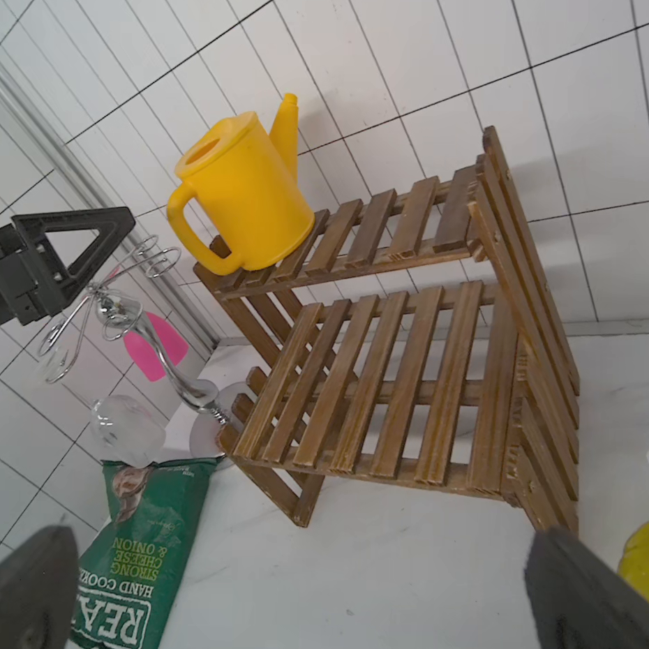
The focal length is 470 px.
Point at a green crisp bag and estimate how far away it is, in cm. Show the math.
Pixel: (133, 561)
Endpoints: (93, 541), (184, 569)
Span in the image = √((184 - 93)² + (569 - 541)²) = 95 px
Real span ≈ 13.1 cm
Depth = focal length × real span / span in the image = 470 × 13.1 / 95 = 64.8 cm
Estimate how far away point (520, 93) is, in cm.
45.0
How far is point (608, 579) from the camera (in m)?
0.077
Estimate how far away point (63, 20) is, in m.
0.644
